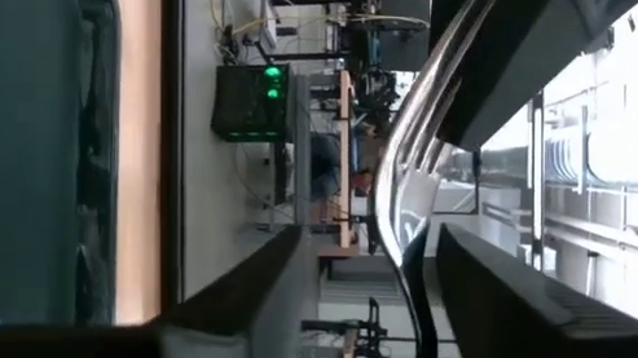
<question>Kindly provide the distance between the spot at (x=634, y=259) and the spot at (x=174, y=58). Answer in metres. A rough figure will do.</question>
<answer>3.57 metres</answer>
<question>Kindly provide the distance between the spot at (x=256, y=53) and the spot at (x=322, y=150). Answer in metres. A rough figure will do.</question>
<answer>0.76 metres</answer>
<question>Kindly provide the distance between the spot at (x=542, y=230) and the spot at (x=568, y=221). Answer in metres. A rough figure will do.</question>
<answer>0.26 metres</answer>
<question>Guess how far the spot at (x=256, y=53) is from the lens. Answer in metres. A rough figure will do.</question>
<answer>2.73 metres</answer>
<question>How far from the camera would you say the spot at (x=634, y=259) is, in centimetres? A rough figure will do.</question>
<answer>295 centimetres</answer>
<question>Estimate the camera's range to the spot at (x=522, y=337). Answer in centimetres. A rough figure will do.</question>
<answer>7 centimetres</answer>
